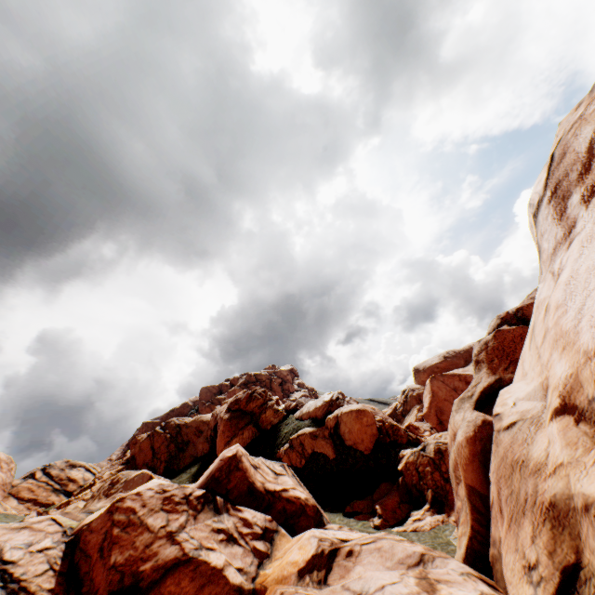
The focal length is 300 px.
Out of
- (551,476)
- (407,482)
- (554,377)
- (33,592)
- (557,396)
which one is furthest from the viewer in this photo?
(407,482)

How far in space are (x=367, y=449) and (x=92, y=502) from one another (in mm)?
36801

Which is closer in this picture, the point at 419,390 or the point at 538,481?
the point at 538,481

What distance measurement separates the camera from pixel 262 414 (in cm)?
5053

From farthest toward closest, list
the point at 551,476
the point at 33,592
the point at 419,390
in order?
the point at 419,390
the point at 33,592
the point at 551,476

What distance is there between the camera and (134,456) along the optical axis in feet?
201

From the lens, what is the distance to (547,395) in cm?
650

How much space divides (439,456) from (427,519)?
5.69 meters

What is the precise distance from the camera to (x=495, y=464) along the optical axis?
22.5 ft

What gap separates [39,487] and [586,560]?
312 feet

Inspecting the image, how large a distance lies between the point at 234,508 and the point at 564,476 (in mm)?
13088

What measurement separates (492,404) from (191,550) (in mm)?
13739

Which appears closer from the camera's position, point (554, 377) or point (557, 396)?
point (557, 396)

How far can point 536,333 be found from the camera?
26.4ft

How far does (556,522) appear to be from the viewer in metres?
4.77

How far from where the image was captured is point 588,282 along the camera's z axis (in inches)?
237

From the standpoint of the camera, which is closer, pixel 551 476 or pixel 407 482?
pixel 551 476

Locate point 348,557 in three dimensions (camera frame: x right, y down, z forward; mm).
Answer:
(1617, 8291, 9492)

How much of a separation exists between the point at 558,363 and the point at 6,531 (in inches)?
760

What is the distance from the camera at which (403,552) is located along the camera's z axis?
879 centimetres

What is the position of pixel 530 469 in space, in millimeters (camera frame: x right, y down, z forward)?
(4477, 3315, 5719)

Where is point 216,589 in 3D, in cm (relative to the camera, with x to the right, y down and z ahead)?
(-259, 931, 947)

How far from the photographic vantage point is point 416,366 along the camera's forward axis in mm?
79188
